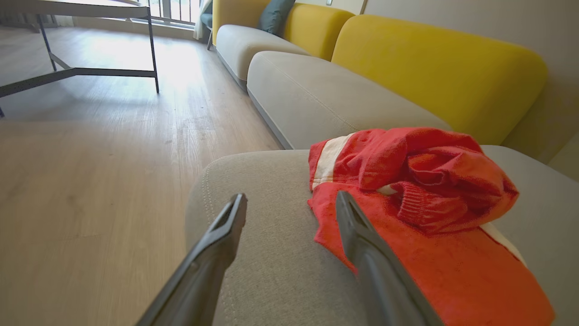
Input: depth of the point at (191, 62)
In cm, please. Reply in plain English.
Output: Somewhere near 203.8 centimeters.
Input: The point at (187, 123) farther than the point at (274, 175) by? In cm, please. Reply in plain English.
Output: Roughly 81.6 centimeters.
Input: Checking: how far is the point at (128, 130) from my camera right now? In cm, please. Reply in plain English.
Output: It's 99.8 centimeters away.
